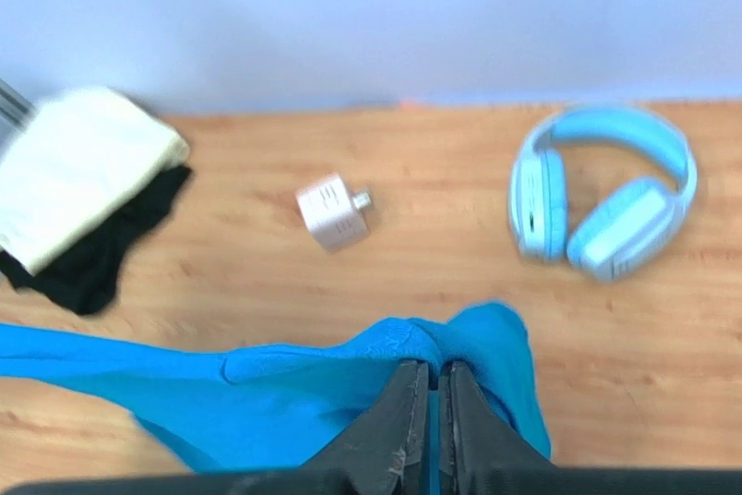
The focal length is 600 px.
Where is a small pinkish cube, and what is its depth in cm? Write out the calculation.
Pixel: (330, 211)
Edge pixels: (307, 227), (369, 195)
Apparent span = sqrt((369 - 307)**2 + (227 - 195)**2) = 70 px
True span ~ 8.1 cm
Distance = focal length * true span / apparent span = 600 * 8.1 / 70 = 69.4 cm
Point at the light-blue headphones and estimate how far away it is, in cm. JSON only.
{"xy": [604, 206], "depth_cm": 55.9}
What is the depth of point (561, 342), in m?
0.61
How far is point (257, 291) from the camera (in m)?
0.71
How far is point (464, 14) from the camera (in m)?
0.63
